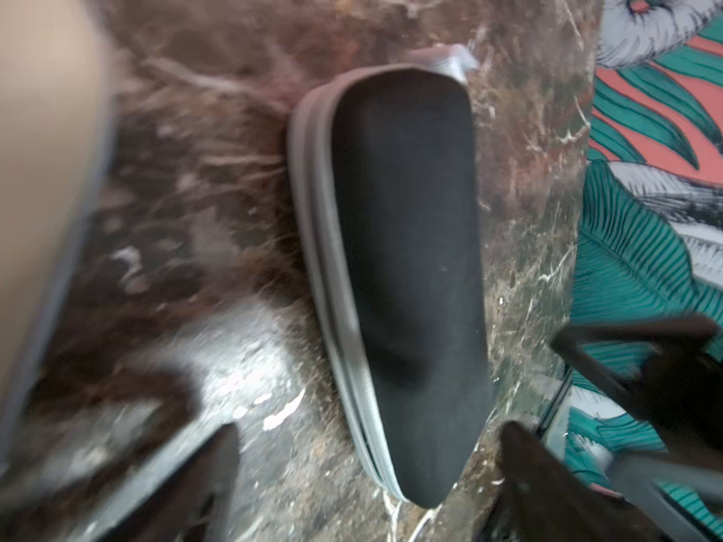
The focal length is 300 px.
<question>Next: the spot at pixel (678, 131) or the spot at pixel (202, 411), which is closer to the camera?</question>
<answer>The spot at pixel (202, 411).</answer>
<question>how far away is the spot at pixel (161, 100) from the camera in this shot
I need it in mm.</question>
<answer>About 85 millimetres.</answer>
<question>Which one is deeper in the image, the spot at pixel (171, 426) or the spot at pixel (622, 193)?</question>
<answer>The spot at pixel (622, 193).</answer>
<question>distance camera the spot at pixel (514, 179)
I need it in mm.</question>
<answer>About 276 millimetres.</answer>
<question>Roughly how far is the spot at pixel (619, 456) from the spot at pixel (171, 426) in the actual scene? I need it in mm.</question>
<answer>About 164 millimetres.</answer>
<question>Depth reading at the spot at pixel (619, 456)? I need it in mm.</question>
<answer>About 120 millimetres.</answer>
